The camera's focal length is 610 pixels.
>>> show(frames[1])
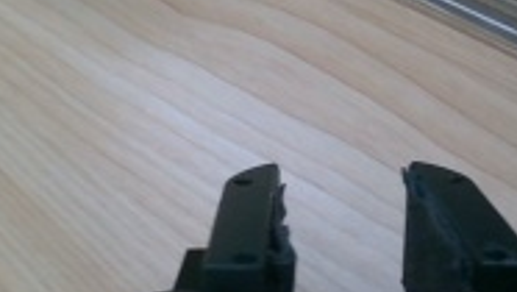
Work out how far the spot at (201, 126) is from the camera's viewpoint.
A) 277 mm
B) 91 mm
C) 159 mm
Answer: C) 159 mm
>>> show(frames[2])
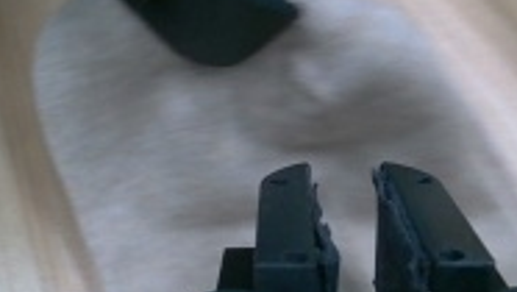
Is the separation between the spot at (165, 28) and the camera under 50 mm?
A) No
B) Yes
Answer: A) No
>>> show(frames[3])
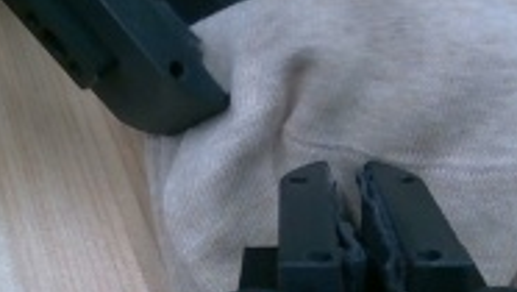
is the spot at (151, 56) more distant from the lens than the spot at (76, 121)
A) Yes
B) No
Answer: B) No
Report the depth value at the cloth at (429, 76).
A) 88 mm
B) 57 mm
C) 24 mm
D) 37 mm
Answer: A) 88 mm
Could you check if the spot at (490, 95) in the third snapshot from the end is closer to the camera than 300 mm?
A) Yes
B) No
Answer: A) Yes
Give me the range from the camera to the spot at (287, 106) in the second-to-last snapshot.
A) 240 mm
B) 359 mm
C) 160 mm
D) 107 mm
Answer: D) 107 mm
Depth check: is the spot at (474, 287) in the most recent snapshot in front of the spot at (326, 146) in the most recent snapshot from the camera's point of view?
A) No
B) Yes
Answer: B) Yes
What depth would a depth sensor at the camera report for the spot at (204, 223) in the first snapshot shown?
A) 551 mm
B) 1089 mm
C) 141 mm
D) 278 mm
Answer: C) 141 mm
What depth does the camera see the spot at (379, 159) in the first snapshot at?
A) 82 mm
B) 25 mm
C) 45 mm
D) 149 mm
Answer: D) 149 mm
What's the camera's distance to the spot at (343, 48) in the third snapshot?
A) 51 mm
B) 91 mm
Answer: B) 91 mm
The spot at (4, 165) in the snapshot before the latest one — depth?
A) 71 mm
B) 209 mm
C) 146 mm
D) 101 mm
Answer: C) 146 mm
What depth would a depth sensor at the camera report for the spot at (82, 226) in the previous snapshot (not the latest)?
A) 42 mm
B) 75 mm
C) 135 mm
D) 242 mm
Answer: C) 135 mm
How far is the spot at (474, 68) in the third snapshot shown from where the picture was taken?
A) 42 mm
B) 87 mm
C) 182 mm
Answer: B) 87 mm
